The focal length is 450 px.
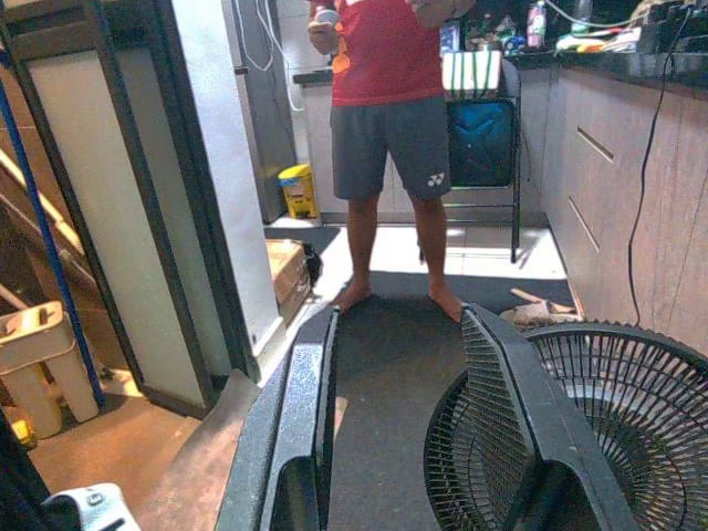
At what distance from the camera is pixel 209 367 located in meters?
1.172

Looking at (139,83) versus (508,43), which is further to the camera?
(508,43)

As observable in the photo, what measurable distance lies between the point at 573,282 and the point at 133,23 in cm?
137.6

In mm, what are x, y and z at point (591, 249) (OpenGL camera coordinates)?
(657, 13, -1235)

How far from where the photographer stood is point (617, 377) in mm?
418

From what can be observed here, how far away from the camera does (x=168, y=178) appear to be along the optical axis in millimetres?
997

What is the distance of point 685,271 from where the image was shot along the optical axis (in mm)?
715

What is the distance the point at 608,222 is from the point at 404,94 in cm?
61.8

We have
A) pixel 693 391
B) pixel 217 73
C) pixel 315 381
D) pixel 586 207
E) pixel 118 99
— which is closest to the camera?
pixel 315 381

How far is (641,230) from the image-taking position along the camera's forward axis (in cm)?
89.2

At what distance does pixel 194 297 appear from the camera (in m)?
1.080

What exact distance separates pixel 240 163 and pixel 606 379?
98.4cm

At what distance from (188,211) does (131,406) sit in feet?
2.014

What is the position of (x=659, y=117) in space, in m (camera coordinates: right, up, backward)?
(0.564, 0.251, -0.825)

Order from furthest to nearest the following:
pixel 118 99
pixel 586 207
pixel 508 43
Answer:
1. pixel 508 43
2. pixel 586 207
3. pixel 118 99

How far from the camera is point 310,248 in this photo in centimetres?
158.7

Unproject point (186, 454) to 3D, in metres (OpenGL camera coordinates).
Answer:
(-0.392, -0.469, -1.043)

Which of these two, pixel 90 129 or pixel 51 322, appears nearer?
pixel 90 129

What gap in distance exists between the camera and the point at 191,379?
110.7cm

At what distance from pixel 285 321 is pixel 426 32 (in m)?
0.940

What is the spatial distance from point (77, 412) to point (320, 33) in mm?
1200

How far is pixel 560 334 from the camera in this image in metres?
0.421

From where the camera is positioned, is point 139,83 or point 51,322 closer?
point 139,83
